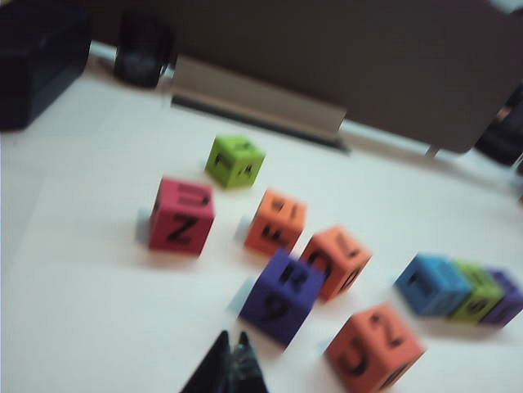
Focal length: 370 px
is the purple block located at <283, 294> left or right of the orange block located at <374, 347> in this picture?

left

Is the orange block located at <374, 347> down or up from the carried block located at <182, 216>, going by the image?

down

To get the carried block located at <182, 216> to the purple block located at <283, 294>, which way does it have to go in the frame: down or up?

down

Looking at the image, is the carried block located at <182, 216> to the left or to the right of the gripper's fingertips?

left

